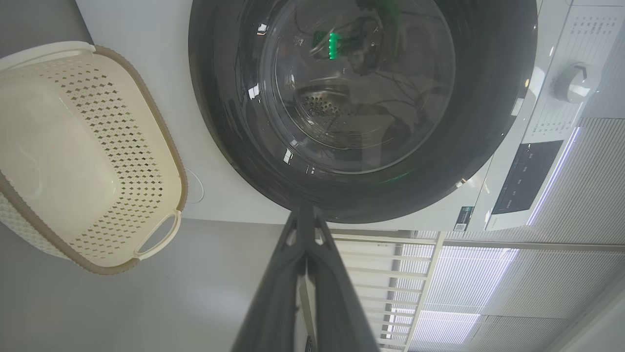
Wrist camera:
Depth check: is the surface at (467, 132) in front of the surface at (364, 110) from the camera's point of view? Reply YES or NO.
YES.
Depth comparison between the surface at (438, 65) and the surface at (226, 152): which is farther?
The surface at (226, 152).
Measure the straight-line distance from the surface at (364, 110) to the surface at (467, 132).
Around 6.2 inches.
How far is the surface at (482, 41) from me, looking through this camera?
Around 10.7 inches.
I'd like the distance from the camera to the surface at (98, 333).
Around 15.8 inches.
What distance separates the surface at (164, 48) from the camera?
Around 14.6 inches.
How far apart, point to point, are the surface at (438, 65) and the surface at (482, 41)?
Around 2.3 inches.
